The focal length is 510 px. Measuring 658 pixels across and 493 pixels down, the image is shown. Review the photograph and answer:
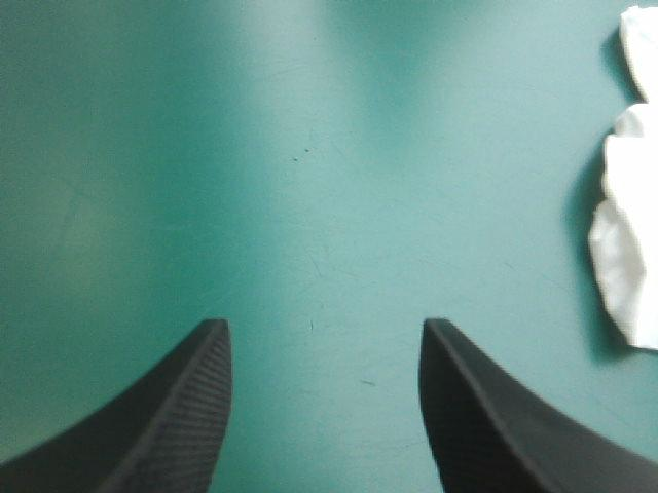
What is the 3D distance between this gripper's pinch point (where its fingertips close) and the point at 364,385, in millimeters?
206

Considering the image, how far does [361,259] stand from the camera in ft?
1.150

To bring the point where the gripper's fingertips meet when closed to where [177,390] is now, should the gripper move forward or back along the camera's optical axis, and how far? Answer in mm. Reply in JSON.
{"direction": "back", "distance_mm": 36}

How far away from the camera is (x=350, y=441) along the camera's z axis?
0.297 meters

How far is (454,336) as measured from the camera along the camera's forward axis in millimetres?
106

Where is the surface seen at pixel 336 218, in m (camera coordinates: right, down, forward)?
(0.009, -0.002, 0.364)

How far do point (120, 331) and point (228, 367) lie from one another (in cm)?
23.7

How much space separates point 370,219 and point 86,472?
1.015ft

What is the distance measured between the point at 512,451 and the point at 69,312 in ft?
1.060

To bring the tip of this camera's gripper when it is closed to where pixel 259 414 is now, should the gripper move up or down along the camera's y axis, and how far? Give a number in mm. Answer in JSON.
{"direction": "down", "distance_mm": 83}

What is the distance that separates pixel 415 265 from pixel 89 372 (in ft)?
0.713

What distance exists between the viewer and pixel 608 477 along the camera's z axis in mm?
61

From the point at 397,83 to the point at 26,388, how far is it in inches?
13.73

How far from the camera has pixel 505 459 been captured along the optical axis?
7.0cm

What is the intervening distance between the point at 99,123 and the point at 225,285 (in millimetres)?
175

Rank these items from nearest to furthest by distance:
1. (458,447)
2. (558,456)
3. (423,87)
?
(558,456), (458,447), (423,87)

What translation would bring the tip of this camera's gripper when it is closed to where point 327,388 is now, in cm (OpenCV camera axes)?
(0.0, 7.1, 19.1)

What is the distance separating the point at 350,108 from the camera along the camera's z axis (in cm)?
41.7

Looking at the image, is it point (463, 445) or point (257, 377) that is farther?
point (257, 377)

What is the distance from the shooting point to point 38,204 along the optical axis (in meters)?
0.366

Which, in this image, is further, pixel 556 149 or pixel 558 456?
pixel 556 149

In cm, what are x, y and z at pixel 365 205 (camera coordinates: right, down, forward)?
(3.0, -1.1, 36.9)

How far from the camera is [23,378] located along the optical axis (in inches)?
12.15

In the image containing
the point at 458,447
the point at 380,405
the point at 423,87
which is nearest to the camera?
the point at 458,447

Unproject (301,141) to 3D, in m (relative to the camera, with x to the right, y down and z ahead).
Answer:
(-0.018, -0.063, 0.400)

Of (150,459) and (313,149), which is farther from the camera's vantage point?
(313,149)

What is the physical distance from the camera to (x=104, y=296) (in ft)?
1.099
